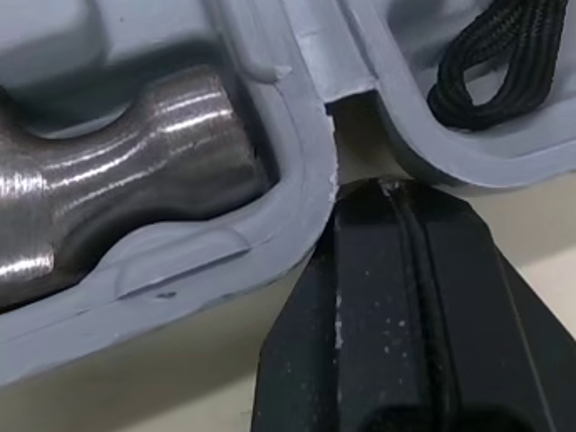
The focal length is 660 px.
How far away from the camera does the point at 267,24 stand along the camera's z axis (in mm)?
86

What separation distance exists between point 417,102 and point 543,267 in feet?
0.110

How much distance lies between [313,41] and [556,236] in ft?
0.157

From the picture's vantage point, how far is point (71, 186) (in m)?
0.084

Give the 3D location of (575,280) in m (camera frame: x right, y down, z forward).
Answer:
(0.044, 0.010, 0.098)

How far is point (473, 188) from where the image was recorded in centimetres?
8.6

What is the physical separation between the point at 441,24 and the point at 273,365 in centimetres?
5.8

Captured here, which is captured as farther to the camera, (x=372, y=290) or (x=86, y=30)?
(x=86, y=30)

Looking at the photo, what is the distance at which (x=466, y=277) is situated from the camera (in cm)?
7.2

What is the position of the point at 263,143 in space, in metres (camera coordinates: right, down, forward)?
(-0.003, -0.010, 0.086)

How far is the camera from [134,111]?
87 mm

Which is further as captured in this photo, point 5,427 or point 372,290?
point 5,427

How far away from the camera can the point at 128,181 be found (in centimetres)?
8.5

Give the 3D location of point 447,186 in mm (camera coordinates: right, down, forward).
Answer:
(22, -4, 88)

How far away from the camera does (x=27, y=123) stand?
0.099m

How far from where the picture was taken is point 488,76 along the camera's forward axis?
0.098 meters

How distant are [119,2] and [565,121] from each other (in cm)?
6.5

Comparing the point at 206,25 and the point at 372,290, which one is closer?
the point at 372,290

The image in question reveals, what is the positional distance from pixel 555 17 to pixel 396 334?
0.058 m

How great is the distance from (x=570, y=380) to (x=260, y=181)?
42 millimetres

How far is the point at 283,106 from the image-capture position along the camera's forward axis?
83mm
